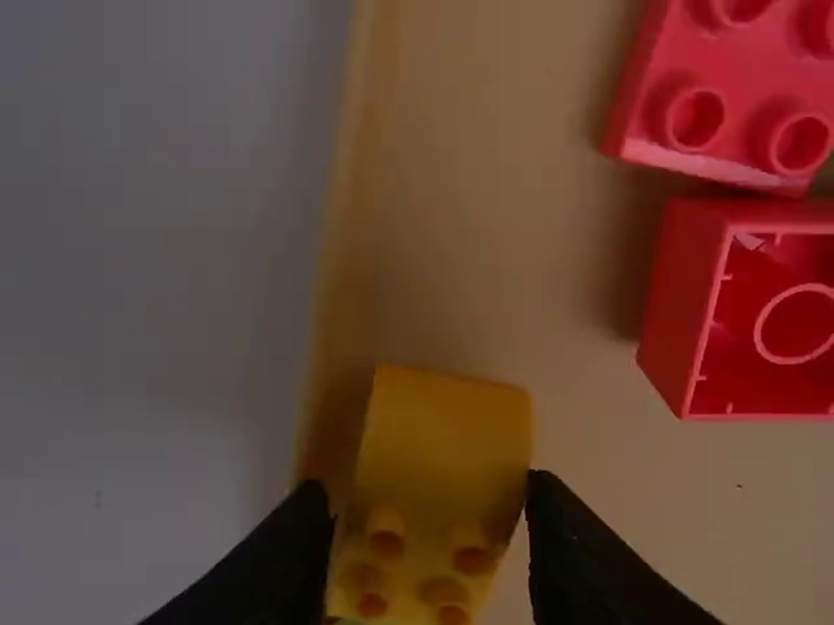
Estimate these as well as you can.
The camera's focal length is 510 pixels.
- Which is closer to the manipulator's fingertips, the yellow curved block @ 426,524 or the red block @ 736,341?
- the yellow curved block
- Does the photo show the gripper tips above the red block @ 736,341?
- no
